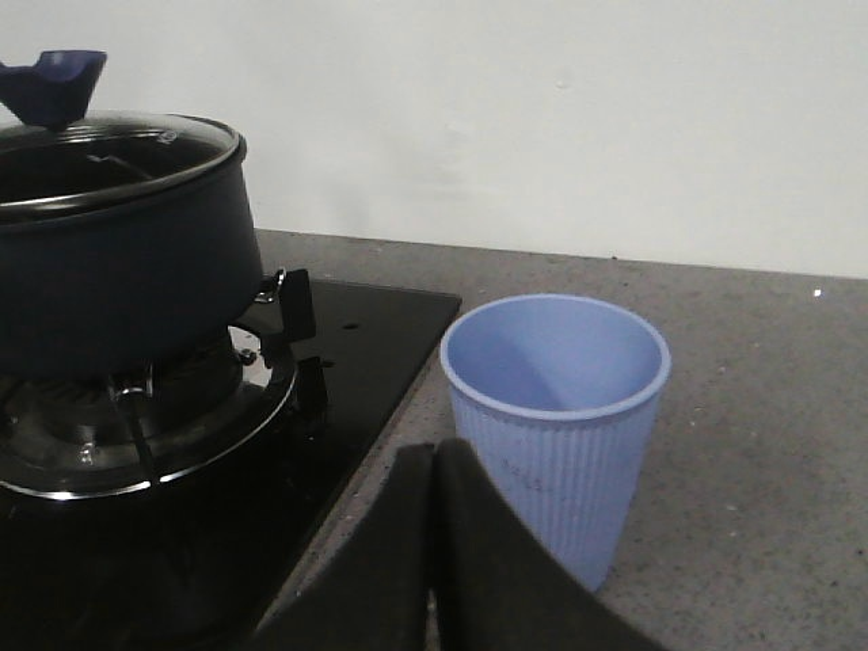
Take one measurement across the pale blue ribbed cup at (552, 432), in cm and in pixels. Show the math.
Real size ≈ 7.0 cm
Opposite edges: (452, 402), (641, 459)
Size in pixels = √((641 − 452)² + (459 − 402)²) = 197 px
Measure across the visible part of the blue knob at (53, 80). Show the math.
Real size ≈ 3.8 cm
Opposite edges: (53, 50), (53, 129)
Size in pixels = 129 − 50 = 79 px
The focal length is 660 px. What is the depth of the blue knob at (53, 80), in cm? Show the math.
Distance = focal length × real size / size in pixels = 660 × 3.8 / 79 = 31.7 cm
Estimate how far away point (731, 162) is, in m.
0.483
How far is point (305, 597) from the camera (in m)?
0.062
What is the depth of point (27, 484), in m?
0.333
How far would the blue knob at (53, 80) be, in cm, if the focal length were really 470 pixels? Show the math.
Distance = focal length × real size / size in pixels = 470 × 3.8 / 79 = 22.6 cm
